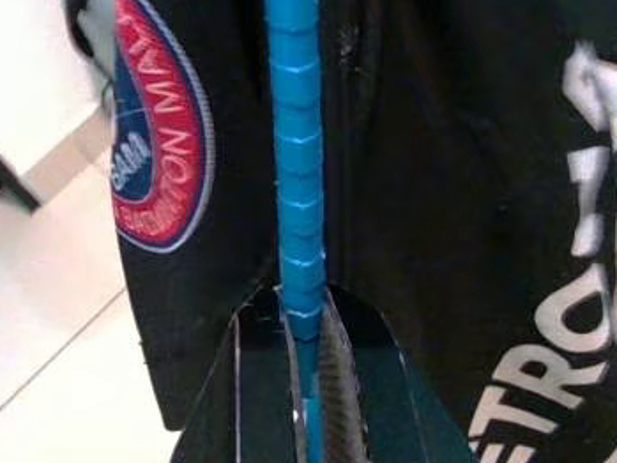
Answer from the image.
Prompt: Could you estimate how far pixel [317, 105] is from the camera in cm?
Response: 8.7

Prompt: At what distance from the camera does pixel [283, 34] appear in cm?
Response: 8.2

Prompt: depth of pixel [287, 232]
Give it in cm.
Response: 9.1

